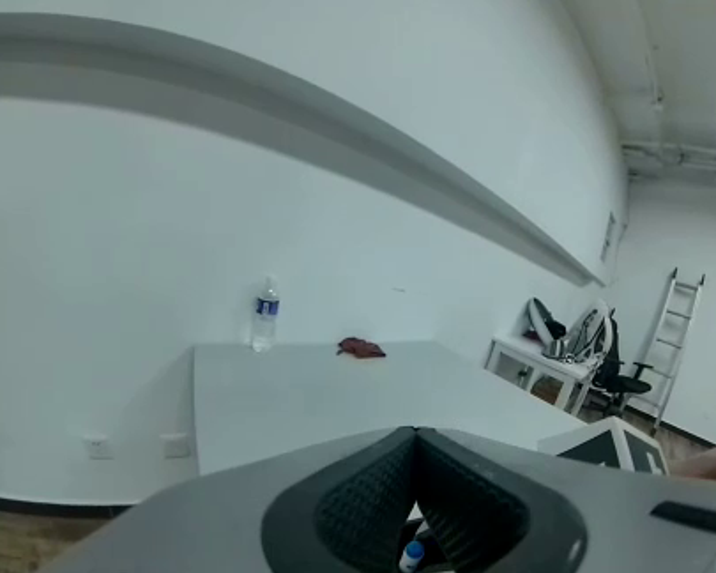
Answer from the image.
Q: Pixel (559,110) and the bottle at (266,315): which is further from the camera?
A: pixel (559,110)
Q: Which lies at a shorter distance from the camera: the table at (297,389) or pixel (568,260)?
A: table at (297,389)
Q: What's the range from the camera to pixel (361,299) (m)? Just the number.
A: 0.909
